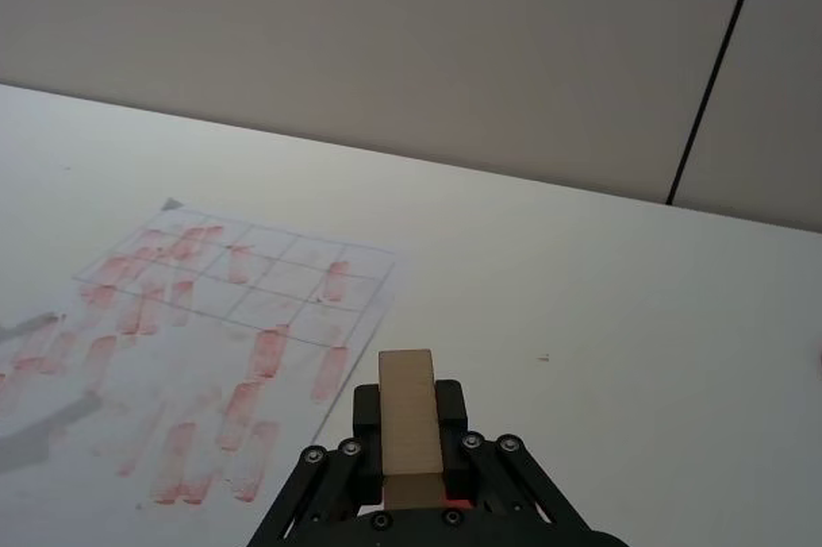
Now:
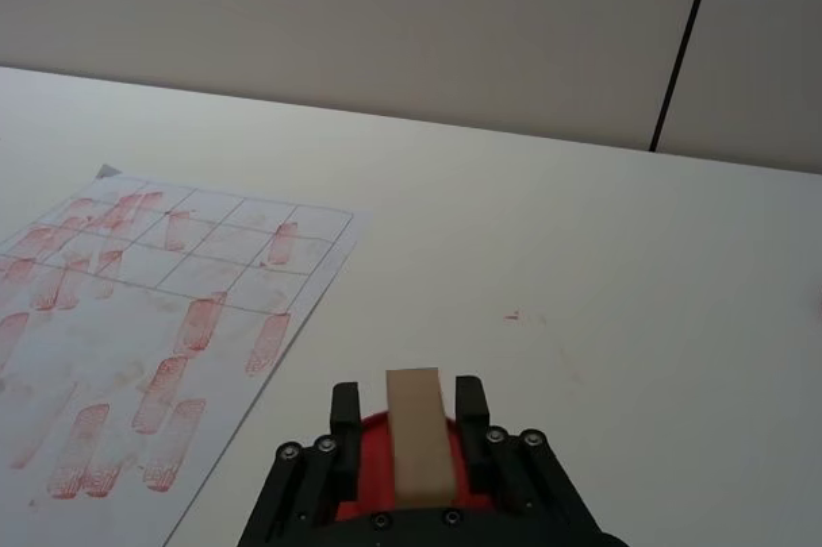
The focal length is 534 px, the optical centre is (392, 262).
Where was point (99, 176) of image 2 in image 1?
[164, 208]
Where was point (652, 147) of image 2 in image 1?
[669, 201]
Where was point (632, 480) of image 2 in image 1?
[650, 510]
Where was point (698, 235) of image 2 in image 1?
[710, 288]
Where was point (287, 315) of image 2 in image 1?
[344, 348]
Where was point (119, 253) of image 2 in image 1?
[190, 284]
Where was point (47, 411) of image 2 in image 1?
[142, 427]
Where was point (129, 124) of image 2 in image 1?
[187, 159]
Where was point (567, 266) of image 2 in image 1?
[592, 313]
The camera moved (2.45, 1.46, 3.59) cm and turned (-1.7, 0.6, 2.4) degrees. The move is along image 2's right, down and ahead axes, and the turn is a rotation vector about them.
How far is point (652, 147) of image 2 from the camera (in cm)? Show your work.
Match in image 1: (669, 201)
Lens distortion: small
With the camera's turn undone = (669, 201) rotated by (1.7, -0.6, -2.4) degrees = (660, 174)
Shift in y = 174 - 147 = 27 px
Pixels from centre = 174 - 262 = -88 px
Depth = (focal length × move down - pixels from centre × move ahead) / shift = (534 × 1.46 - (-88) × 3.59) / 27 = (779.64 - (-315.92)) / 27 = 1095.56 / 27 = 40.6 cm
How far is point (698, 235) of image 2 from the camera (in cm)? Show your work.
Match in image 1: (710, 288)
Lens distortion: small
With the camera's turn undone = (710, 288) rotated by (1.7, -0.6, -2.4) degrees = (703, 259)
Shift in y = 259 - 235 = 24 px
Pixels from centre = 259 - 262 = -3 px
Depth = (focal length × move down - pixels from centre × move ahead) / shift = (534 × 1.46 - (-3) × 3.59) / 24 = (779.64 - (-10.77)) / 24 = 790.41 / 24 = 32.9 cm
